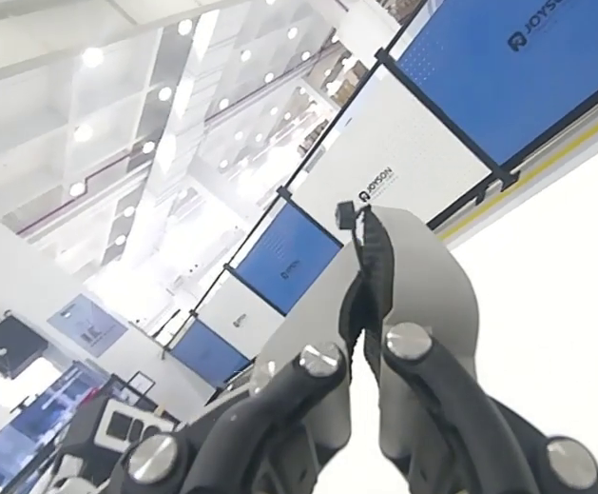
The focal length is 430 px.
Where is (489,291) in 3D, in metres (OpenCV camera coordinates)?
(0.213, 0.050, 0.439)

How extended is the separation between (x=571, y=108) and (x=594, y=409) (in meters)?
1.952

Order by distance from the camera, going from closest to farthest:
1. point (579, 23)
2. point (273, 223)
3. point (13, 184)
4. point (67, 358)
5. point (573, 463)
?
1. point (573, 463)
2. point (579, 23)
3. point (273, 223)
4. point (67, 358)
5. point (13, 184)

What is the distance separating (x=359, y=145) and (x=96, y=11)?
2798mm

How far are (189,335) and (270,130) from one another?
3.288m

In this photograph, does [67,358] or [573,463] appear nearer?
[573,463]

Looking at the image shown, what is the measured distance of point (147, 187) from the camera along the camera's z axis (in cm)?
610.5

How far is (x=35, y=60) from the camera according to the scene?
3.640 metres

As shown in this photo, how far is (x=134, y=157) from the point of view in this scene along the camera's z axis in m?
5.895

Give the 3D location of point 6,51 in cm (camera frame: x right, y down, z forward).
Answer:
(-200.5, -140.8, 357.5)

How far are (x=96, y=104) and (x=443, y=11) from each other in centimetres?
417.0

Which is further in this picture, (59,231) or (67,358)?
(59,231)

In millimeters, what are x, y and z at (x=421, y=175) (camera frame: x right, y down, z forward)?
(722, -413, 2352)

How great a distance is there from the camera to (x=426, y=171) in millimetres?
2320

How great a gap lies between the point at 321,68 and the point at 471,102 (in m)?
4.652

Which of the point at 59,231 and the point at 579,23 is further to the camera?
the point at 59,231

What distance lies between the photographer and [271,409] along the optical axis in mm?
80

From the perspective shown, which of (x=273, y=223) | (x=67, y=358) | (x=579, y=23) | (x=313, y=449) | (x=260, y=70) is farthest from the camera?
(x=260, y=70)

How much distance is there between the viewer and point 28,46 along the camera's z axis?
363.7cm

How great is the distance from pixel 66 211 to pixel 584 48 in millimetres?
5412

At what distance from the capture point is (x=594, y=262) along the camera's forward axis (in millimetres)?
311

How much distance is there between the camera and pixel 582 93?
1633mm

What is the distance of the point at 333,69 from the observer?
20.143 ft
